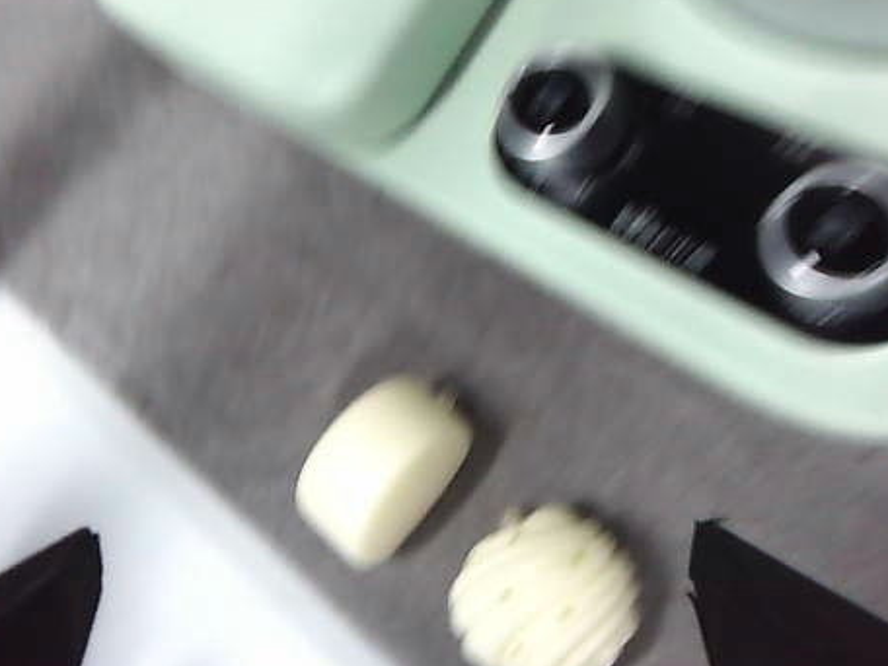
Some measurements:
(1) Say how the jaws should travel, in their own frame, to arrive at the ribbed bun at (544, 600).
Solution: 0.044 meters right; 0.095 meters down; 0.113 meters forward.
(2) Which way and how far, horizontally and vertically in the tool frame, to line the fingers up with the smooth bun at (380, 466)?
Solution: 0.005 meters left; 0.071 meters down.
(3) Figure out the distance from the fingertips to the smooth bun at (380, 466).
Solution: Approx. 0.167 meters.
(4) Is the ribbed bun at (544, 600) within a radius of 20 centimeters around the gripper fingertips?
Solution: Yes.
